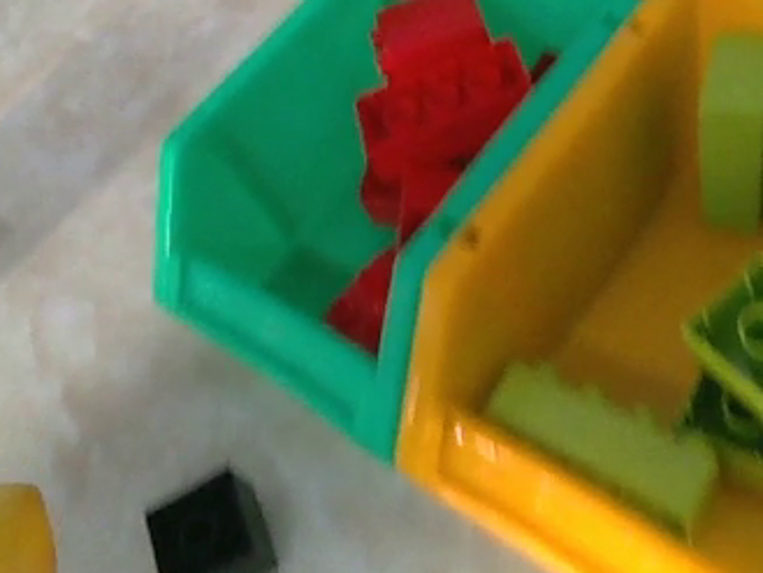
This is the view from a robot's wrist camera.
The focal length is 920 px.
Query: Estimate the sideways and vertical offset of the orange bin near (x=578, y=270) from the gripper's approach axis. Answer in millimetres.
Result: The in-plane displacement from the gripper axis to the orange bin near (x=578, y=270) amounts to 54 mm to the right and 81 mm down.
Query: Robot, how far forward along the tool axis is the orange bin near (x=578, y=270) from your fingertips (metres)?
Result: 0.186 m from the fingertips.
